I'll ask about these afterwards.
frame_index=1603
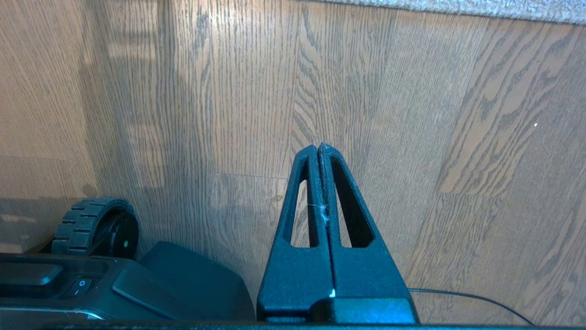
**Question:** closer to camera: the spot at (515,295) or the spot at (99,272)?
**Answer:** The spot at (99,272)

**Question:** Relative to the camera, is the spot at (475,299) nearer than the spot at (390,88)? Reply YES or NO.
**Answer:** NO

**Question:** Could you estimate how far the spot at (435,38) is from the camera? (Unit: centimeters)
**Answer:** ~39.9 cm

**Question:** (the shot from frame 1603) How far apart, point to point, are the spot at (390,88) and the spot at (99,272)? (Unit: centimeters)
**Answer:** ~45.1 cm

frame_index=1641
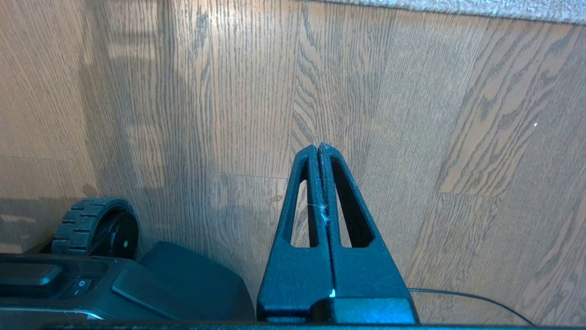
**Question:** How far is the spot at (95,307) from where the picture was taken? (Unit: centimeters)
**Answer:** ~30.3 cm

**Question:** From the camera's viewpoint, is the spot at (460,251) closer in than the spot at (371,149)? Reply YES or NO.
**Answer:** NO

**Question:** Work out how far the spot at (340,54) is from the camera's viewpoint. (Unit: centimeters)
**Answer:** ~41.3 cm

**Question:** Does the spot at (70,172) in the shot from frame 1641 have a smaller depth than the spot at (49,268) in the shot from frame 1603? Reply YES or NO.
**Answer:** NO

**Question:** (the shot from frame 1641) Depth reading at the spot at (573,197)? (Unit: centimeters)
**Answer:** ~50.4 cm

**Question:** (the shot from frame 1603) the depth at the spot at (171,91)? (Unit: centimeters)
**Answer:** ~44.5 cm

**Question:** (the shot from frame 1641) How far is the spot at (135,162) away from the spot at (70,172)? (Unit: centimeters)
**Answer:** ~12.3 cm

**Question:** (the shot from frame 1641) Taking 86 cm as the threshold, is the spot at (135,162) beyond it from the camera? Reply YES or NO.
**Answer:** NO

